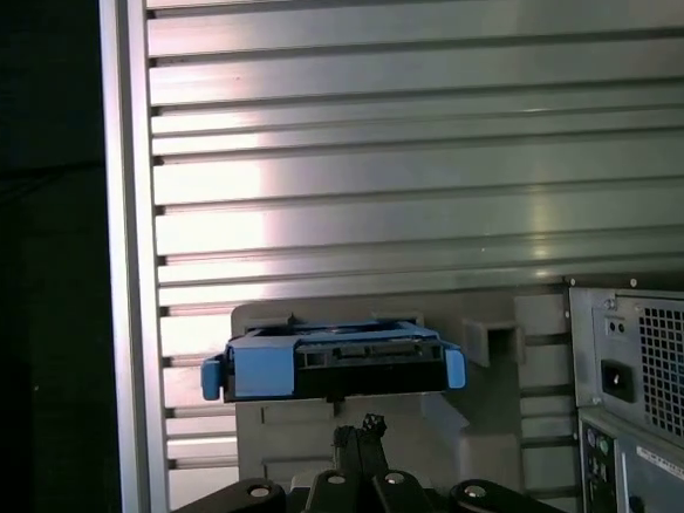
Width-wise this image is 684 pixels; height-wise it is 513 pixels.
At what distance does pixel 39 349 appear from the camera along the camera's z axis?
1.129 m

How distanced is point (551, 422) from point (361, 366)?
23.1cm

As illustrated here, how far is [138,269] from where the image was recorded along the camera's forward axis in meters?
0.361

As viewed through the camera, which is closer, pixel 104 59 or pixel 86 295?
pixel 104 59

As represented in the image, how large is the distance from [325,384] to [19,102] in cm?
135.8

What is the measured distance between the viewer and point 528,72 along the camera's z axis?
1.225 feet

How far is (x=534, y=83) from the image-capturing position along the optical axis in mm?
373

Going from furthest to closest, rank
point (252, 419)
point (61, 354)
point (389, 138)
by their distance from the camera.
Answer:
1. point (61, 354)
2. point (389, 138)
3. point (252, 419)

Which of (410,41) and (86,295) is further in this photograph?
(86,295)

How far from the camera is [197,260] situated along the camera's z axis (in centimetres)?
36.2

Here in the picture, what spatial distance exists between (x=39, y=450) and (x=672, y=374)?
1.337 m

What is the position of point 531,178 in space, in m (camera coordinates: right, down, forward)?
(0.149, -0.061, 0.370)

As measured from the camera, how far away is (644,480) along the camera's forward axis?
278 mm

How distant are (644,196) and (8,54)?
4.790 feet

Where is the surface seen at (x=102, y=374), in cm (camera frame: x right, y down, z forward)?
(-59.9, 29.5, 113.0)

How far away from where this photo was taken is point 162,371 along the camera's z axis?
35.7 cm

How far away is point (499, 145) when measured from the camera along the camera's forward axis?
1.216ft

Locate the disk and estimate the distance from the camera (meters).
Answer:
(335, 360), 0.208 meters
